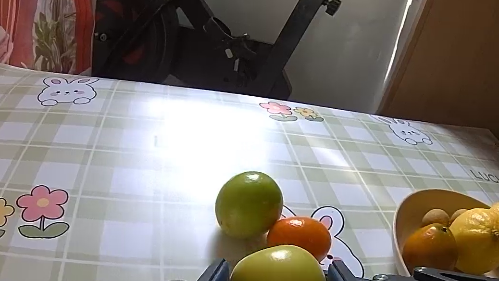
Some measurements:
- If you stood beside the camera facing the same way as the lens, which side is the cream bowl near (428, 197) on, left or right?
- Right.
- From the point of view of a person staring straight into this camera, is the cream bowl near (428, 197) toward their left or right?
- Left.
